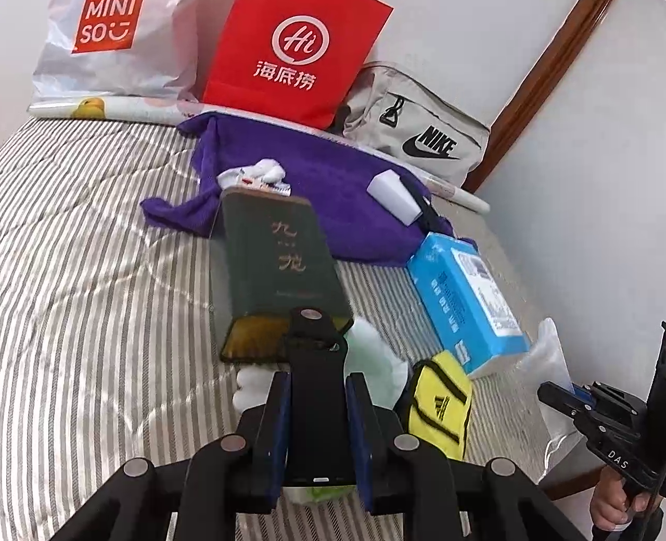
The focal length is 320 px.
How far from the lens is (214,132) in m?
0.336

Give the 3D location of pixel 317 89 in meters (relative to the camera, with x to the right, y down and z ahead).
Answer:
(-0.021, -0.298, 0.464)

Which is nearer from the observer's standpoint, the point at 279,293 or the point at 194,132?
the point at 279,293

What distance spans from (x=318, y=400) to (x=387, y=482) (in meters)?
0.046

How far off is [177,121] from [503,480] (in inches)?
18.25

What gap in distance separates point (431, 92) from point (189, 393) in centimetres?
62.1

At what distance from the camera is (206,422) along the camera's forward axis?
17.0 cm

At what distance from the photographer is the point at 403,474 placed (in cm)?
6.7

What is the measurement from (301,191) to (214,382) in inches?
10.16

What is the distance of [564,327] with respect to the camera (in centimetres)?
60.1

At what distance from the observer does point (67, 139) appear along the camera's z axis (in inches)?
10.42

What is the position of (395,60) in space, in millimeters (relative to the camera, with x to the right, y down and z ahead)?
(134, -445, 560)

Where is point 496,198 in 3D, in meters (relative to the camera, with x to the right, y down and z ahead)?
(0.455, -0.207, 0.793)

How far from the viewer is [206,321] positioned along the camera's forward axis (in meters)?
0.218

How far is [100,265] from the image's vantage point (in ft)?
0.659

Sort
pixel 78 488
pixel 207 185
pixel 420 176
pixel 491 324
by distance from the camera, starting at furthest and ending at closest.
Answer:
pixel 420 176 > pixel 491 324 > pixel 207 185 > pixel 78 488

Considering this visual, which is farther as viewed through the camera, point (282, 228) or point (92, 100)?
point (92, 100)

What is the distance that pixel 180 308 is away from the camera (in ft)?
0.702

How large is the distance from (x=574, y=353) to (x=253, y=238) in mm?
744

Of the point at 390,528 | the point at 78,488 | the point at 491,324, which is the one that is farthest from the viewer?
the point at 491,324

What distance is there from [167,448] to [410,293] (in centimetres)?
29.1

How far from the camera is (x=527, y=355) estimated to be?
0.733 ft

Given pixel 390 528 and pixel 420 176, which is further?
pixel 420 176
